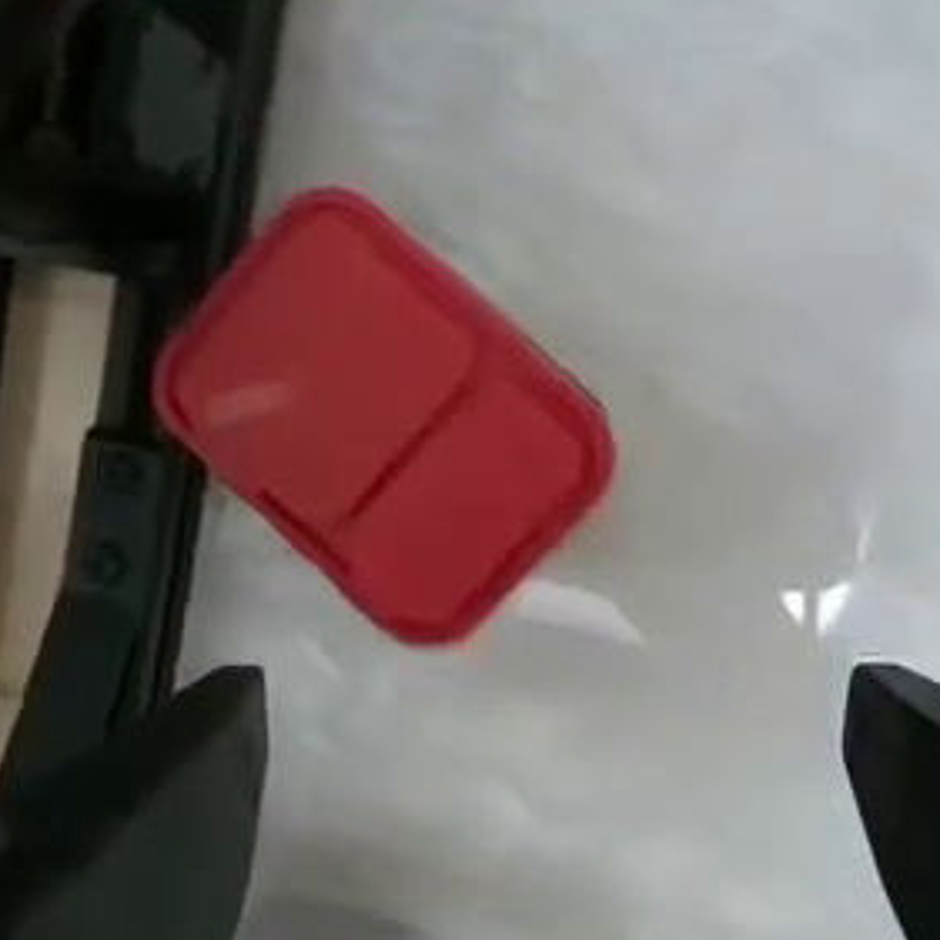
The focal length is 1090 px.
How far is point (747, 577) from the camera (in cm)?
24.9
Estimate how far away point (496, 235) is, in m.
0.24
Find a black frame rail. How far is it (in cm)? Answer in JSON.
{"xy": [112, 189], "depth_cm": 20.3}
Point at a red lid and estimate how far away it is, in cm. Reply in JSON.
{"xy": [359, 393], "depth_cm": 16.6}
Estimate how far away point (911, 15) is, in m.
0.23
